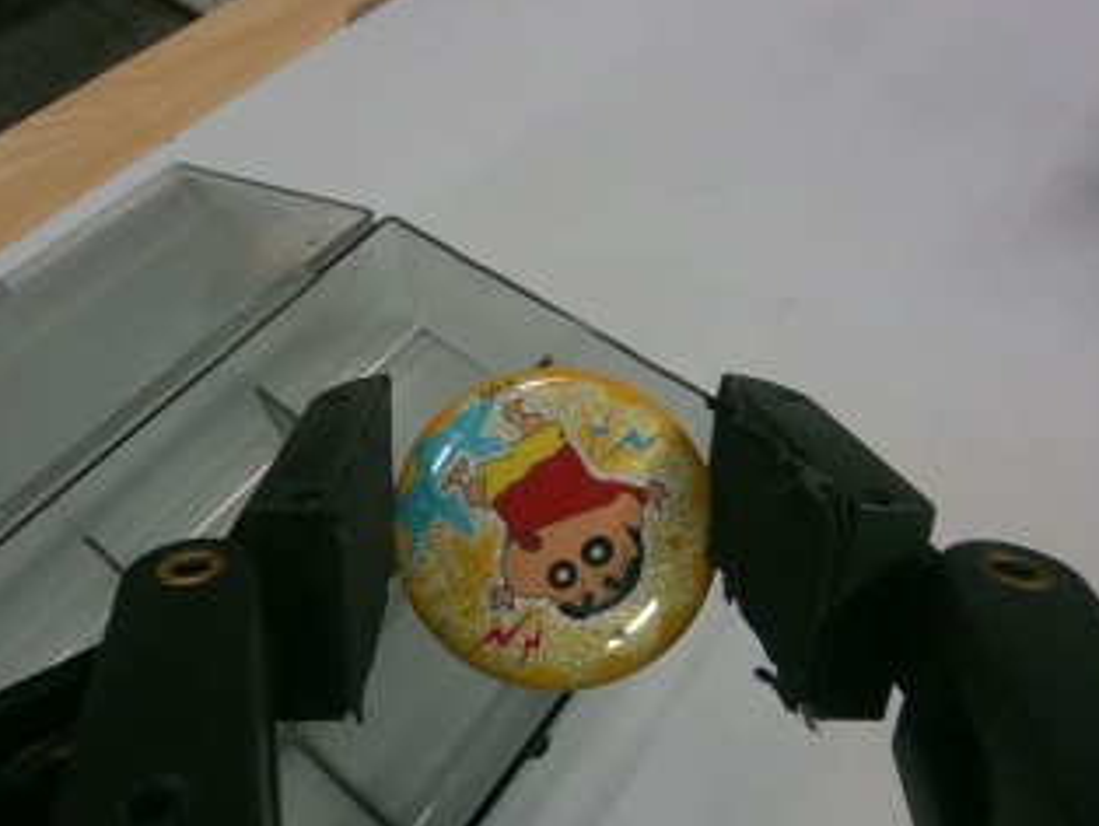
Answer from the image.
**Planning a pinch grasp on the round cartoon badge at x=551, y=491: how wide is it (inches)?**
~1.4 in

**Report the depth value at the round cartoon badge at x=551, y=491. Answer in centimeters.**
~9.1 cm

